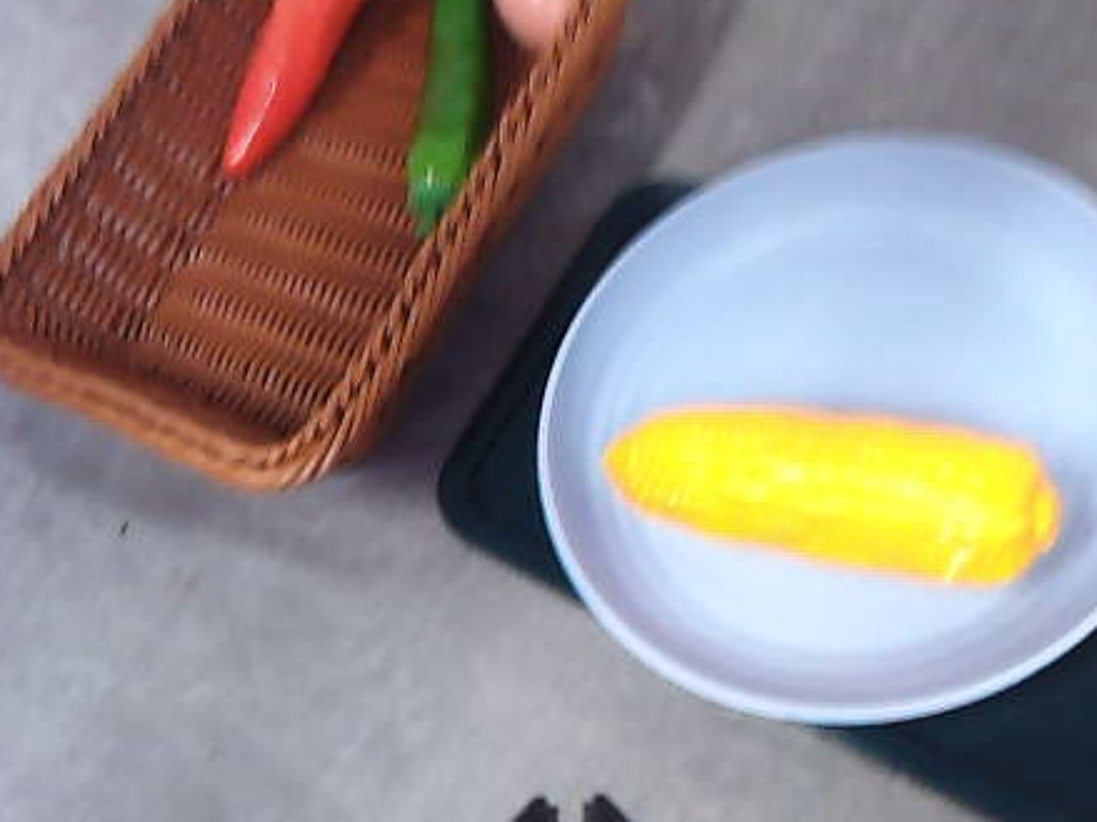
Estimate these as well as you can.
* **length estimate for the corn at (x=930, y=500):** 5 inches
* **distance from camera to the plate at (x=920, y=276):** 15 inches
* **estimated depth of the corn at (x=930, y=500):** 12 inches
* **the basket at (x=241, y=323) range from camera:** 18 inches
